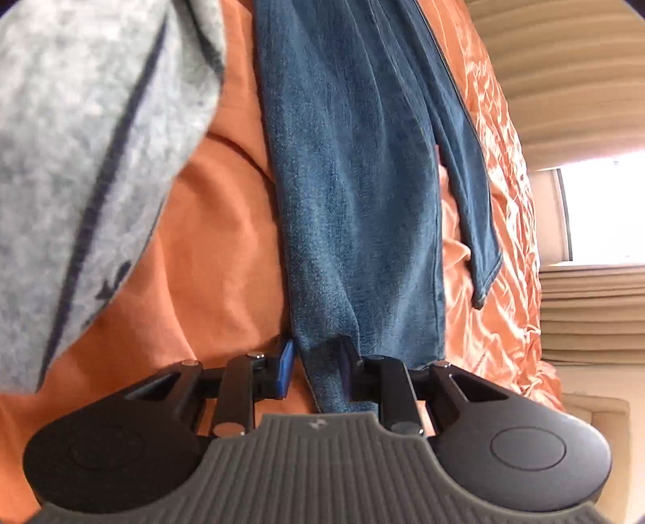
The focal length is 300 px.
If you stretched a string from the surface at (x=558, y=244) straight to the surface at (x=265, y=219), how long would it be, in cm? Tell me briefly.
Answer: The Euclidean distance from the surface at (x=558, y=244) to the surface at (x=265, y=219) measures 198.8 centimeters.
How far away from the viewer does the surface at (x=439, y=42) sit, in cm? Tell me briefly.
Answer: From the lens, the surface at (x=439, y=42) is about 42.2 centimeters away.
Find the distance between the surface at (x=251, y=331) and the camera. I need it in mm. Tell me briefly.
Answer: The range from the camera to the surface at (x=251, y=331) is 135 millimeters.
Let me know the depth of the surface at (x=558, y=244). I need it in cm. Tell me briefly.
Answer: The surface at (x=558, y=244) appears at a camera distance of 143.0 centimeters.
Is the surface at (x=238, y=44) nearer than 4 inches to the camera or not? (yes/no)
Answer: No
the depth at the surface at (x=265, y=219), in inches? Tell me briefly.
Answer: The camera sees the surface at (x=265, y=219) at a depth of 5.5 inches.
